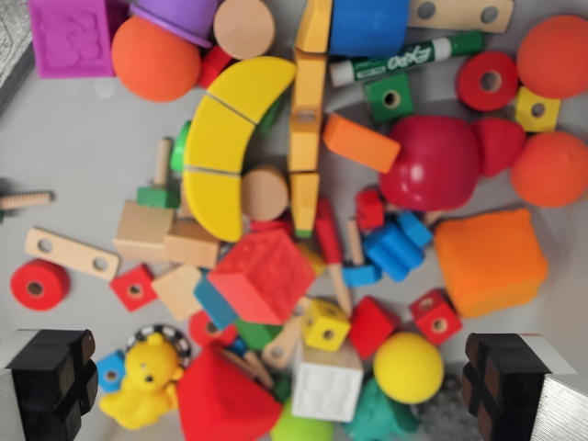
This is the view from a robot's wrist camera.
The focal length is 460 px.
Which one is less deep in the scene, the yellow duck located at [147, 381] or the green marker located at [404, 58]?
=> The green marker is closer.
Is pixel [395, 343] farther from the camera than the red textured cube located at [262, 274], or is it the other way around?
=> It's pixel [395, 343].
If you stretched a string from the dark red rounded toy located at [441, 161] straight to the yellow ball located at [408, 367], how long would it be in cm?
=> Approximately 18.8cm.
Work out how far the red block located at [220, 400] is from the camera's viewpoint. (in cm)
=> The camera is 40.9cm from the red block located at [220, 400].
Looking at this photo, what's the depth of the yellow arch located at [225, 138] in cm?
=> Around 33.1cm.
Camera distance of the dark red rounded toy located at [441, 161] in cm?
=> About 33.5cm.
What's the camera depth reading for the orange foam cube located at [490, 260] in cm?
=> I'd say 39.5cm.
